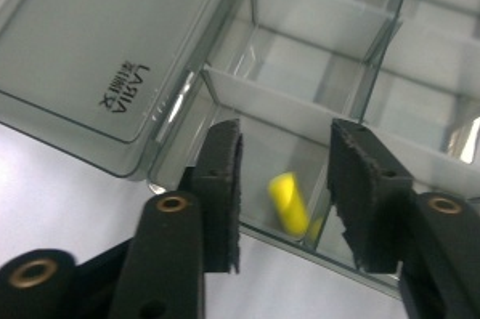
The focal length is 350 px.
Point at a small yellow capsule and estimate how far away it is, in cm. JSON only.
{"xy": [288, 204], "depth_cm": 14.6}
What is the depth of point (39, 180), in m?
0.170
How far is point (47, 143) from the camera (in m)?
0.162
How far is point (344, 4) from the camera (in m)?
0.145
